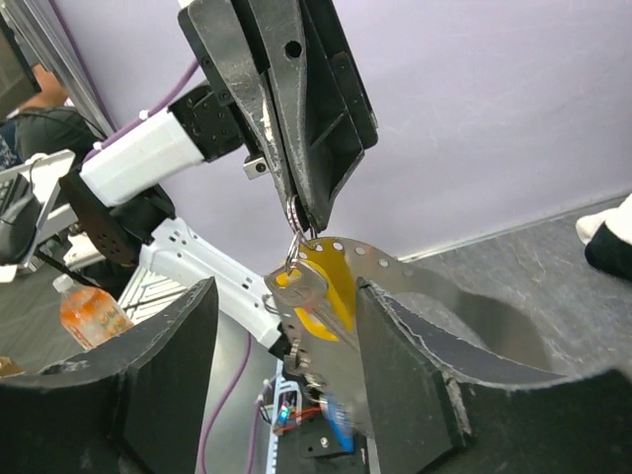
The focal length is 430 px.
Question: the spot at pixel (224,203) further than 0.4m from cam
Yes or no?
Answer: yes

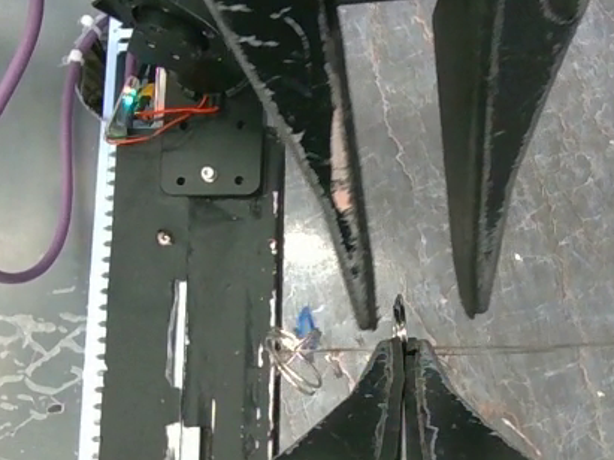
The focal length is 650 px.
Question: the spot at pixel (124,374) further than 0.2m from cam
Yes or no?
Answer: yes

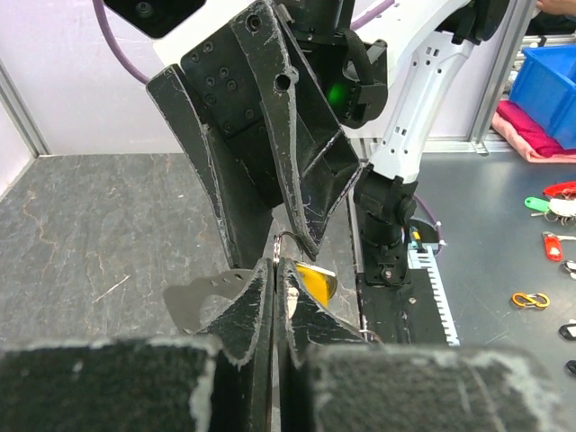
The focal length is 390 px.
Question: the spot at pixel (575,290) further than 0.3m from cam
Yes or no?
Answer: yes

